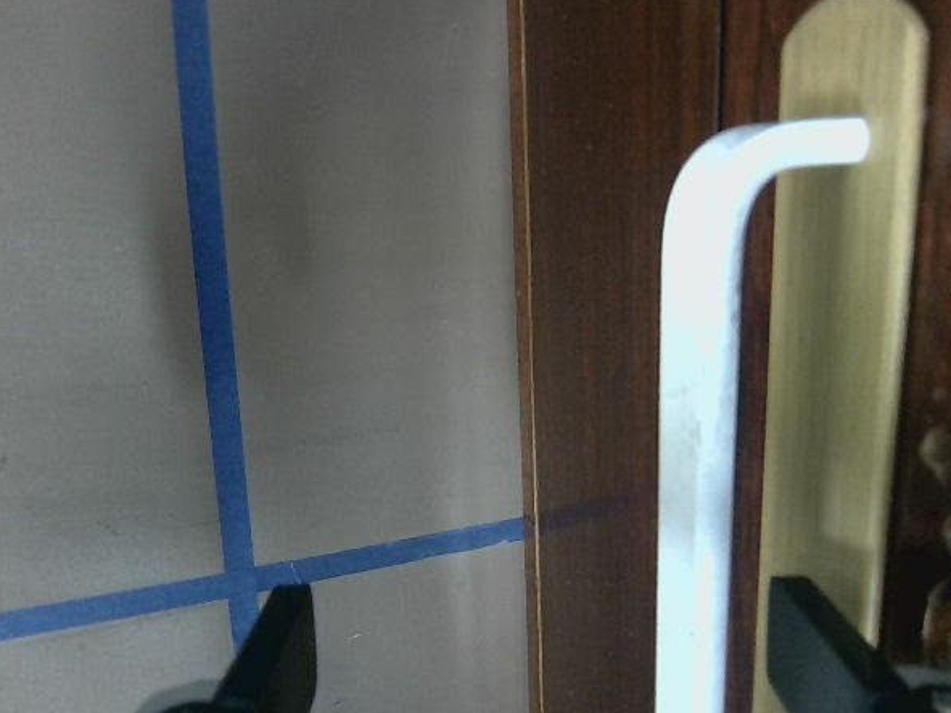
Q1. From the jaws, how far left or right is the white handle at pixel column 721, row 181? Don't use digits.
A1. three centimetres to the right

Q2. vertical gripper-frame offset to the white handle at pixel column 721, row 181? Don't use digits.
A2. nine centimetres up

